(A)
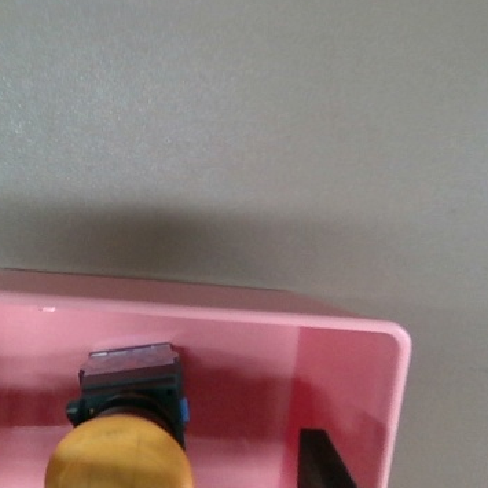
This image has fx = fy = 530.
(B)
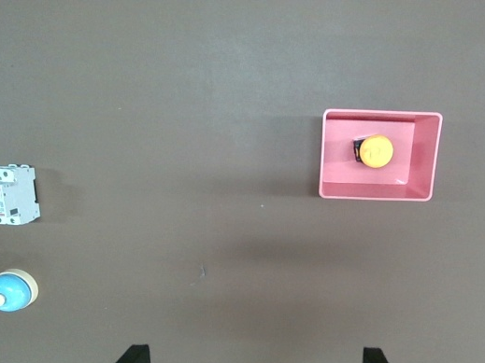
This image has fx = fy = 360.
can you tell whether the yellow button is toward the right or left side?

Right

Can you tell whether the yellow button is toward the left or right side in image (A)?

Left

